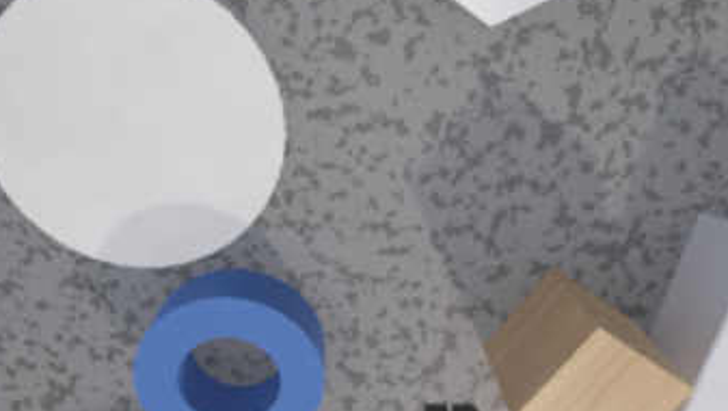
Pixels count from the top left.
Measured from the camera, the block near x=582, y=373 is 16 cm away.
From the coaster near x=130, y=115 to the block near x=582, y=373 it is 15 cm.
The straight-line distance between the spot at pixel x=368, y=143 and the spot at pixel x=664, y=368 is 11 cm.
